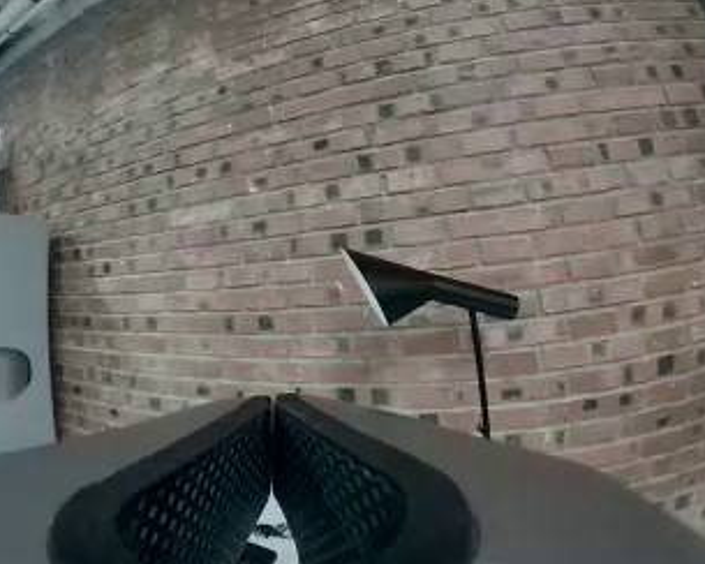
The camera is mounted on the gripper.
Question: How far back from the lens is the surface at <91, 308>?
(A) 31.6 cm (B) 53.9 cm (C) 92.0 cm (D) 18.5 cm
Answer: C

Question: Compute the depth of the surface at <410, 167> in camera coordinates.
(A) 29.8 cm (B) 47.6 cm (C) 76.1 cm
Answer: C

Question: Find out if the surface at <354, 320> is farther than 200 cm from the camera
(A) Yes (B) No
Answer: B

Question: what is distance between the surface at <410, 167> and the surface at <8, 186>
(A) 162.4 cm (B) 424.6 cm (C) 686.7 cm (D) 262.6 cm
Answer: A

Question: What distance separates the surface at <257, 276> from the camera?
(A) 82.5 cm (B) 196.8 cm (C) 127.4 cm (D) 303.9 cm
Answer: A

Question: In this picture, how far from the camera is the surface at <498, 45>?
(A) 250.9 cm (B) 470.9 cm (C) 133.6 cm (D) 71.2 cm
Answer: D

